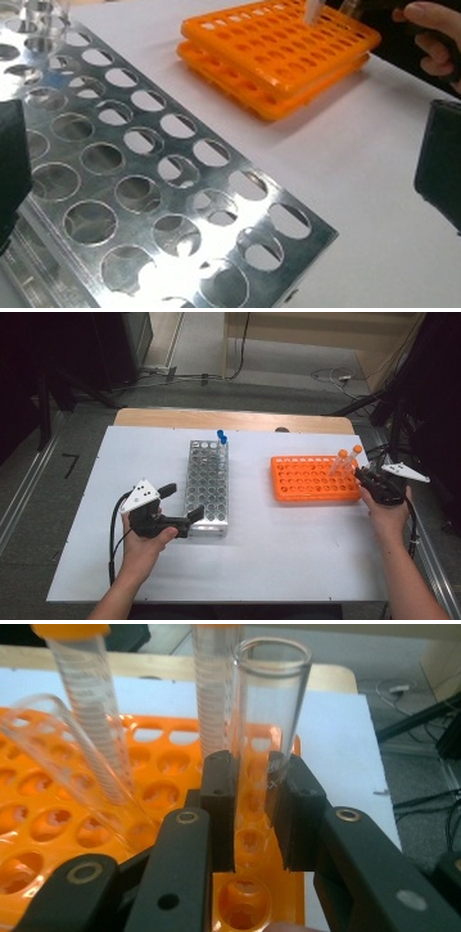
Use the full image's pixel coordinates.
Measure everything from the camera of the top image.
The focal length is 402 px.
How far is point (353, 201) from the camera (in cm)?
30.3
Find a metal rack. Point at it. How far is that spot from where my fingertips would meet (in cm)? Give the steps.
Where the fingertips would meet: pixel (215, 113), depth ≈ 11.2 cm
Metal rack: pixel (104, 163), depth ≈ 17.1 cm
Forward = object depth - fingertip depth = 17.1 - 11.2 = 5.9 cm
Right of the fingertips ≈ -4.2 cm
Down from the fingertips ≈ 2.2 cm
Straight-line distance = √(forward² + right² + down²) = √(5.9² + (-4.2)² + 2.2²) = 7.6 cm
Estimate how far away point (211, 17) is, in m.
0.392
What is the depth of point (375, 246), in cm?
27.3
